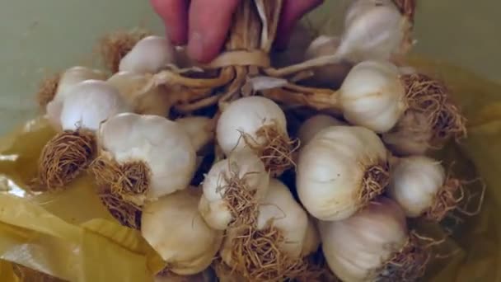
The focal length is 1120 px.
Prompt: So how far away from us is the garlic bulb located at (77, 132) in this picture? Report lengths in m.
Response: The depth is 0.643 metres.

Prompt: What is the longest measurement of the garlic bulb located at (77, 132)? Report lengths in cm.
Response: It's 7.0 centimetres long.

